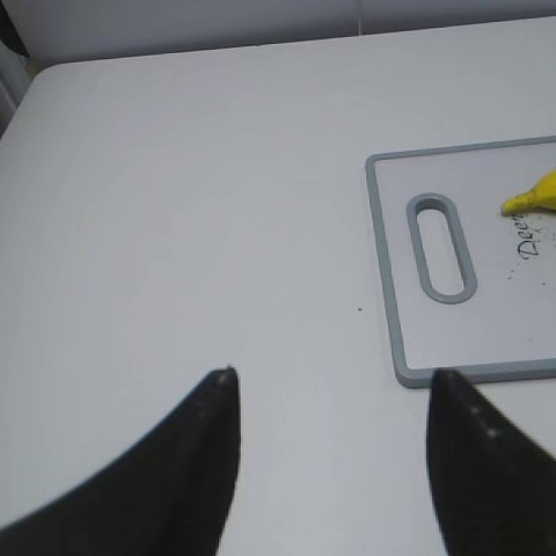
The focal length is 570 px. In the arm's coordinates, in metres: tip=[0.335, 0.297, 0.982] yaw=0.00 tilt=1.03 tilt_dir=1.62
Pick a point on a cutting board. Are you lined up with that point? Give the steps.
Cutting board: at (412, 372)
Where the gripper would land if lowered straight down: below the picture
Offset right in the picture ~ 0.038 m
Offset up in the picture ~ 0.127 m
Picture right, in the arm's axes = (cos(yaw), sin(yaw)) = (cos(0.00), sin(0.00)) = (1.000, 0.000)
Picture up, in the arm's axes = (-sin(yaw), cos(yaw)) = (0.000, 1.000)
Move = offset right * picture right + offset up * picture up = 0.038 * (1.000, 0.000) + 0.127 * (0.000, 1.000) = (0.038, 0.127) m
Goal = tip + move = (0.335, 0.297) + (0.038, 0.127) = (0.373, 0.424) m
Length of the move = sqrt(0.038**2 + 0.127**2) = 0.133 m
Lined up (within 0.02 m)? 0.133 >= 0.02, so no
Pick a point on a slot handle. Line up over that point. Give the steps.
Slot handle: at (443, 247)
Where the gripper would land if lowered straight down: below the picture
Offset right in the picture ~ 0.071 m
Offset up in the picture ~ 0.234 m
Picture right, in the arm's axes = (cos(yaw), sin(yaw)) = (cos(0.00), sin(0.00)) = (1.000, 0.000)
Picture up, in the arm's axes = (-sin(yaw), cos(yaw)) = (0.000, 1.000)
Move = offset right * picture right + offset up * picture up = 0.071 * (1.000, 0.000) + 0.234 * (0.000, 1.000) = (0.071, 0.234) m
Goal = tip + move = (0.335, 0.297) + (0.071, 0.234) = (0.406, 0.531) m
Length of the move = sqrt(0.071**2 + 0.234**2) = 0.245 m
Lined up already (within 0.02 m)? 0.245 >= 0.02, so no
